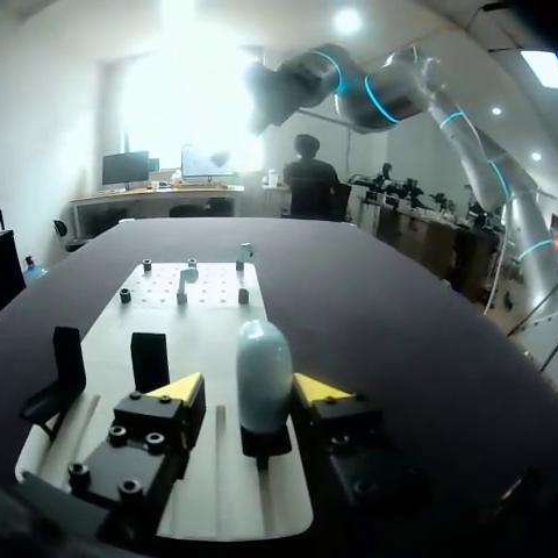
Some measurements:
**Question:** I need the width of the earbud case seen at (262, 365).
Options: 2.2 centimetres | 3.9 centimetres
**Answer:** 2.2 centimetres

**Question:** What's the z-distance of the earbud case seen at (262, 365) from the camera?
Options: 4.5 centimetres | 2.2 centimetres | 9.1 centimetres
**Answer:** 9.1 centimetres

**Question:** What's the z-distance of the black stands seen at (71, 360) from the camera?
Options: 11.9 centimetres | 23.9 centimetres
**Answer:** 11.9 centimetres

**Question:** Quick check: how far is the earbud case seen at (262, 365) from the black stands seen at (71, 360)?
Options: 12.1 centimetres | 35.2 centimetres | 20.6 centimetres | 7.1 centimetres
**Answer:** 12.1 centimetres

